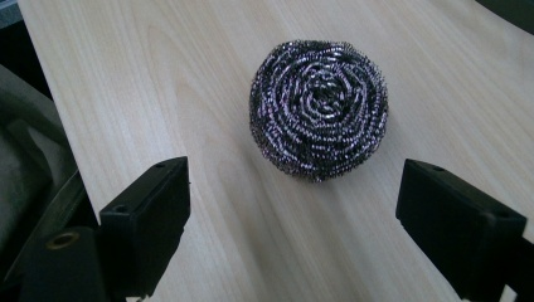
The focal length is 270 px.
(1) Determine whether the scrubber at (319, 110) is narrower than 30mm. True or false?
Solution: False
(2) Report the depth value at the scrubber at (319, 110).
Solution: It's about 10.9cm away.
